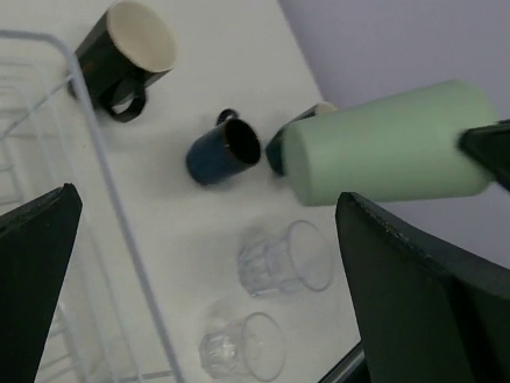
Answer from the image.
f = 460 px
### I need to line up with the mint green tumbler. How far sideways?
right: 0.112 metres

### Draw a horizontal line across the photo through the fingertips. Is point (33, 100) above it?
yes

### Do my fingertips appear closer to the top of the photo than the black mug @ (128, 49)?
no

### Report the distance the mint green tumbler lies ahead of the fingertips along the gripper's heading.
0.110 metres

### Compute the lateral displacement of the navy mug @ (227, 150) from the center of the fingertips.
right: 0.007 metres

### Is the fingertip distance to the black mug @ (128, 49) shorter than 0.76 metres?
yes

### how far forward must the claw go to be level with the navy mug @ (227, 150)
0.242 metres

